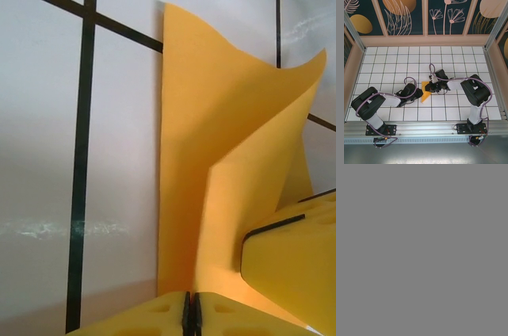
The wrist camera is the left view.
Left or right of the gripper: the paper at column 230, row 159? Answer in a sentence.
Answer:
Horizontally, the paper at column 230, row 159 is offset from the gripper to the right.
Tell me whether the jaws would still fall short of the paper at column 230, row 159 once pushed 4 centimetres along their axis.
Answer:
no
